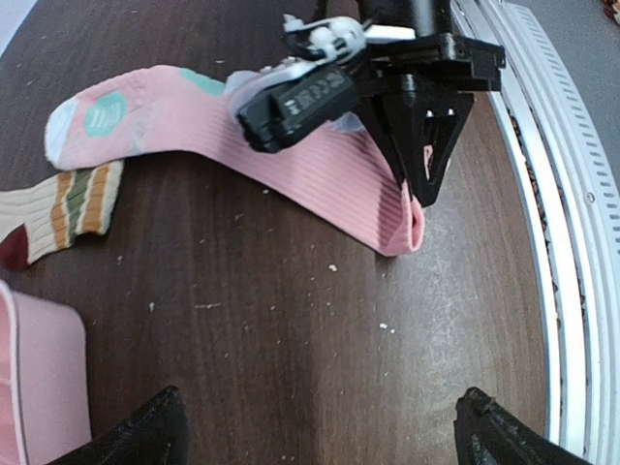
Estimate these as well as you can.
### If the tan sock @ <44, 217> tows the pink sock @ <160, 108> behind it, which way is the pair heading in the image, left or right?
(A) left
(B) right
A

### With columns numbered from the right edge, is the column shift that would bring the pink sock @ <160, 108> to the centre positive or negative?
(A) negative
(B) positive
A

